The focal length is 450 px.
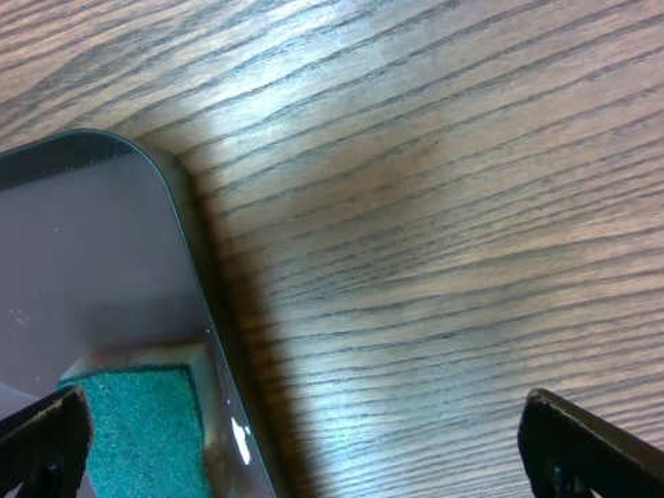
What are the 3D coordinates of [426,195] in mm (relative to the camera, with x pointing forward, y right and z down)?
(176, 36, -21)

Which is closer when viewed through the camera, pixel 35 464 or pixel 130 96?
pixel 35 464

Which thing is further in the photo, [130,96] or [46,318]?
[46,318]

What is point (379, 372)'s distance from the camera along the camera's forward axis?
0.198 m

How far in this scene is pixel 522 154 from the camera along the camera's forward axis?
172 millimetres

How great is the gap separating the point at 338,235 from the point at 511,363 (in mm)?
93

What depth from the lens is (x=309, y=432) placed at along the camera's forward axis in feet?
0.677

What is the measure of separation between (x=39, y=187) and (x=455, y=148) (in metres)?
0.165

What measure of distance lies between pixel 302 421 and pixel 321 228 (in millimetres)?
91

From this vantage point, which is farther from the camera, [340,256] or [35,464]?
[340,256]

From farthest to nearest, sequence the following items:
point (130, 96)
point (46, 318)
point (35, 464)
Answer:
point (46, 318) → point (130, 96) → point (35, 464)

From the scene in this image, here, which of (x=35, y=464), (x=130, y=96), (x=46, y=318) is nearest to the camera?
(x=35, y=464)

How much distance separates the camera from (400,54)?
0.162 m

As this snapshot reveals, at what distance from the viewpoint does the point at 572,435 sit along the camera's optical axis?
0.262 feet

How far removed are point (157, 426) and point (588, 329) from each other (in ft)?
0.585

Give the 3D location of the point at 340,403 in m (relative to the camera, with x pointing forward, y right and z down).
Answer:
(0.202, 0.004, 0.069)

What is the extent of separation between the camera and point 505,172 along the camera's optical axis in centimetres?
17.3

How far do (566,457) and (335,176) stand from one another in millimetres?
120

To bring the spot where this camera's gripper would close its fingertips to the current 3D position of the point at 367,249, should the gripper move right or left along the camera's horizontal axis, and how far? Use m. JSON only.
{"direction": "right", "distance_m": 0.020}

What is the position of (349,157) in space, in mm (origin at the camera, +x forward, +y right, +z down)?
(172, 6, -35)

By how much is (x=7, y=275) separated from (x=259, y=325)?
0.111 meters

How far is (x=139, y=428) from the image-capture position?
0.170 meters

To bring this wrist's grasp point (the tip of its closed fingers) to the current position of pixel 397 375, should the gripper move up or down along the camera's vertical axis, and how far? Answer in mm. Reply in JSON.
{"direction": "down", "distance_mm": 21}

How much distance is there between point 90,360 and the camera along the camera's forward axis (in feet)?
0.616

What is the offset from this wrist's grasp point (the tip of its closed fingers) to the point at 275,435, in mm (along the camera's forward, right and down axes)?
(112, -20, 52)

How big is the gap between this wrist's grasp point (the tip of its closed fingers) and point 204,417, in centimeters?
9.6

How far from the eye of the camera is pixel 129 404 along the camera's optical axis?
0.167 meters
